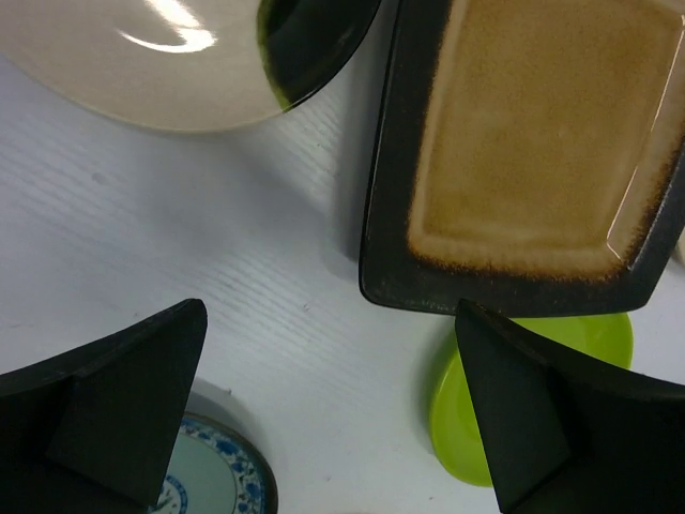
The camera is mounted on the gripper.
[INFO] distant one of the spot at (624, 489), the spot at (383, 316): spot at (383, 316)
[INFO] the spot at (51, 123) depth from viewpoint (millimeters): 148
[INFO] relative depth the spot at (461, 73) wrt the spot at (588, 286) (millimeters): -54
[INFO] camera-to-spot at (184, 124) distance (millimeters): 153
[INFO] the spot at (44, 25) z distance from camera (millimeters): 133
